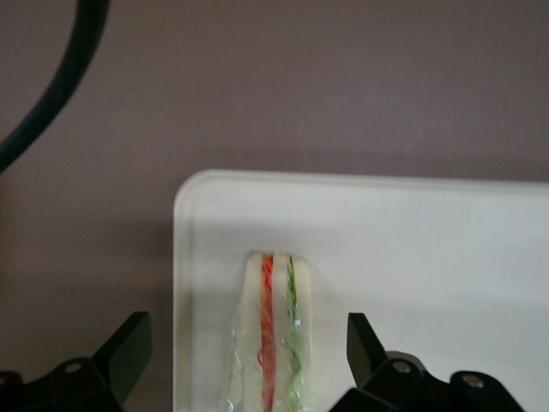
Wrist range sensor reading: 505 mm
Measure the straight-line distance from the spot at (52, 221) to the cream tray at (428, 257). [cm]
The actual distance between the spot at (52, 221) and the cream tray at (428, 257) is close to 32.2 cm.
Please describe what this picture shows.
A wrapped sandwich with red and green fillings lies on a white tray on a brownish surface, with two dark gripper jaws at the bottom edge and a dark curved cable-like object at the upper left.
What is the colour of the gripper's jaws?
Black
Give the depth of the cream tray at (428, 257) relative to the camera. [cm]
From the look of it, the cream tray at (428, 257) is 26.4 cm from the camera.
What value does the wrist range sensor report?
505 mm
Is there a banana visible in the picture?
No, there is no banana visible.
